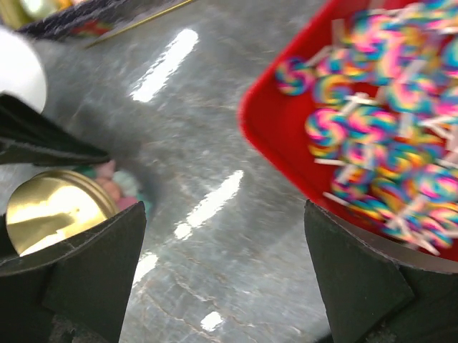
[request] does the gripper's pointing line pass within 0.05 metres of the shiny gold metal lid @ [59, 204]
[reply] No.
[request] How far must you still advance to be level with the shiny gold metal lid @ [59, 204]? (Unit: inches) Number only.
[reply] 0.8
